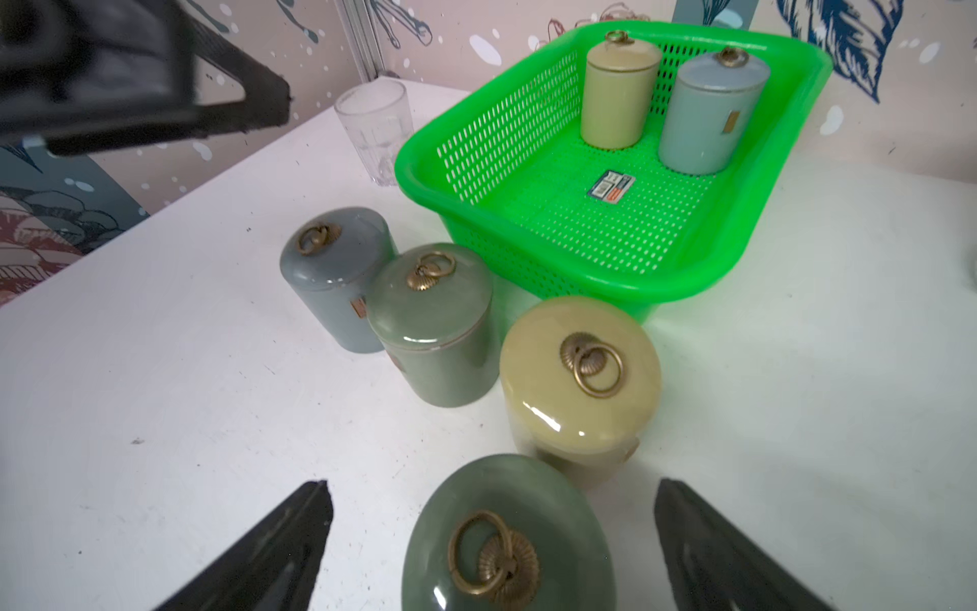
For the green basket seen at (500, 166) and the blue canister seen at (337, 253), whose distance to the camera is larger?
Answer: The green basket is further away.
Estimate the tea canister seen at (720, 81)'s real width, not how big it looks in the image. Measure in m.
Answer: My estimate is 0.078m.
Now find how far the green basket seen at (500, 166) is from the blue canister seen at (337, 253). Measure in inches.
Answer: About 8.6in, straight-line.
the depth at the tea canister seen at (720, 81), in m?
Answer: It's 0.316m away.
